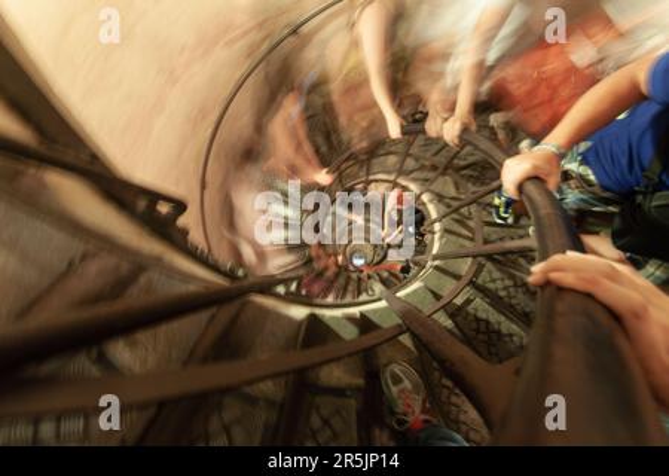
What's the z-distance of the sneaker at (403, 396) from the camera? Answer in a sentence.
That's 167 cm.
